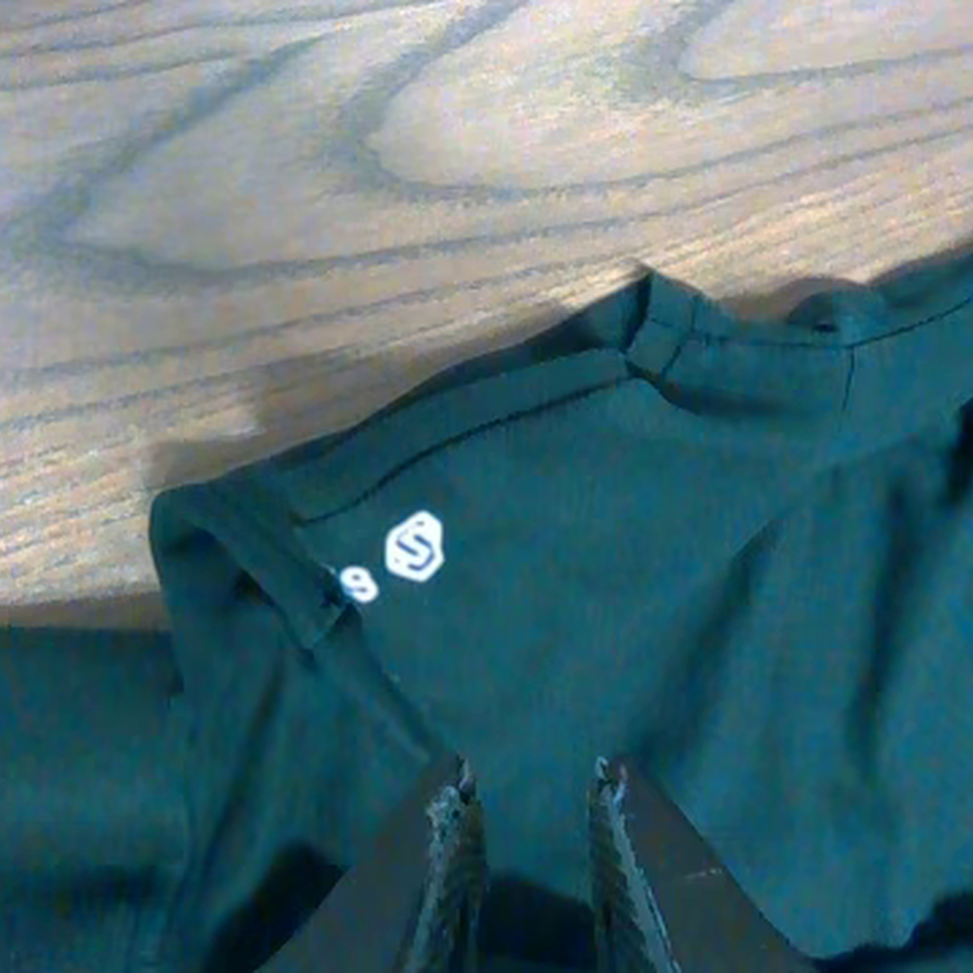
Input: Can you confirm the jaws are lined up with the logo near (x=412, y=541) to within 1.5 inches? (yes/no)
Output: No.
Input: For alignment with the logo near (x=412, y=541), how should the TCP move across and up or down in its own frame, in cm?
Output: The gripper should go 3.1 centimetres left and 4.0 centimetres down.
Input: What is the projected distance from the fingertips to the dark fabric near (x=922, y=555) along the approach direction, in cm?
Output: About 17.0 centimetres along the axis.
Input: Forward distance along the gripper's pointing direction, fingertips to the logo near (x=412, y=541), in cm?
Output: Approx. 12.7 centimetres.
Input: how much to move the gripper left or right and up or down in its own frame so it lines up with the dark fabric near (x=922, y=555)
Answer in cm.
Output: Go 12.3 centimetres right and 7.0 centimetres down.
